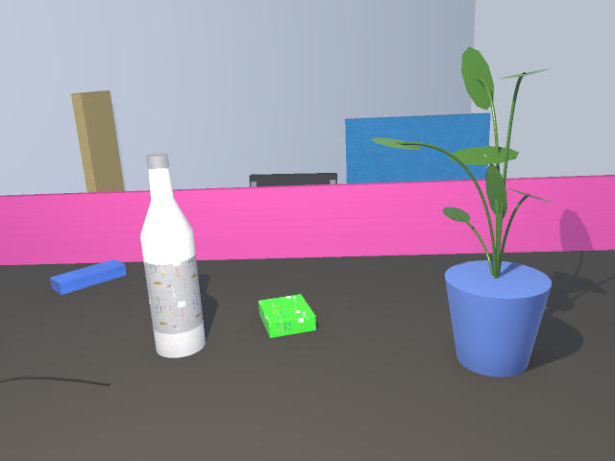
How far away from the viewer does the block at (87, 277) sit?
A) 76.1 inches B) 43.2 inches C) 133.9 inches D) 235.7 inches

B) 43.2 inches

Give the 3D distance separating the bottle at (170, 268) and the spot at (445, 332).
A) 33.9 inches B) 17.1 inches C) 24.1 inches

B) 17.1 inches

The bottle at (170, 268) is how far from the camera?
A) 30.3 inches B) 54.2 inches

A) 30.3 inches

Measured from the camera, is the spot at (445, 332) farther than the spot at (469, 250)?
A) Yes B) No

B) No

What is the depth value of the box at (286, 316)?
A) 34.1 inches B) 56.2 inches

A) 34.1 inches

